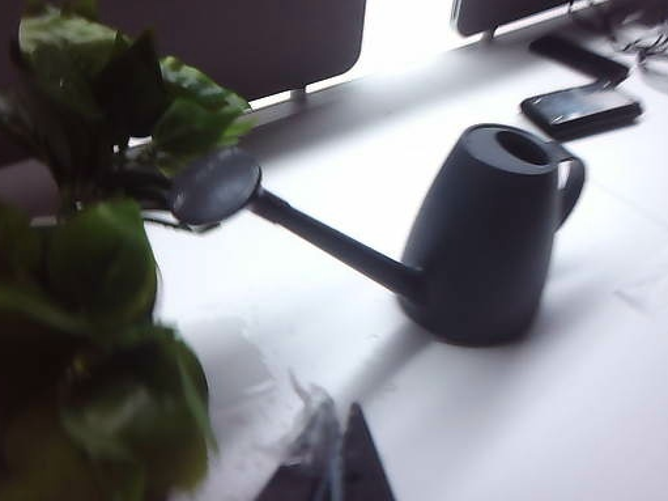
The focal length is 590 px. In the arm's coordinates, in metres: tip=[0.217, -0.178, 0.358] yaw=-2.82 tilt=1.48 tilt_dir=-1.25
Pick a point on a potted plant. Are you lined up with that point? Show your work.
Potted plant: pixel (86, 393)
Where the gripper would land if lowered straight down: below the picture
Gap right in the picture ≈ -0.111 m
Gap up in the picture ≈ 0.095 m
Picture right, in the arm's axes = (cos(yaw), sin(yaw)) = (cos(-2.82), sin(-2.82)) = (-0.949, -0.316)
Picture up, in the arm's axes = (-sin(yaw), cos(yaw)) = (0.316, -0.949)
Move = gap right * picture right + gap up * picture up = -0.111 * (-0.949, -0.316) + 0.095 * (0.316, -0.949) = (0.135, -0.055) m
Target = tip + move = (0.217, -0.178) + (0.135, -0.055) = (0.352, -0.233) m
Distance to move = sqrt(0.135^2 + (-0.055)^2) = 0.146 m
Lined up (within 0.02 m)? 0.146 >= 0.02, so no
